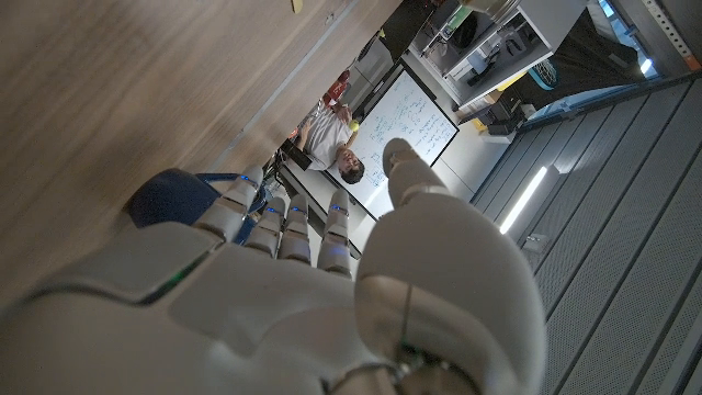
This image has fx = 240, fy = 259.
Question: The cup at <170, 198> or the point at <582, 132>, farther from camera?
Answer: The point at <582, 132>.

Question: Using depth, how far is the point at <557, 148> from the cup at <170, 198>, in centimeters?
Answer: 284.7 centimeters.

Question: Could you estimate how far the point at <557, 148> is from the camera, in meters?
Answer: 2.161 meters.

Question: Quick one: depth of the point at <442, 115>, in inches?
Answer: 97.0 inches.

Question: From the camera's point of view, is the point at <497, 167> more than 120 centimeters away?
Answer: Yes.

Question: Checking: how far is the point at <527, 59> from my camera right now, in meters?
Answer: 1.799 meters.

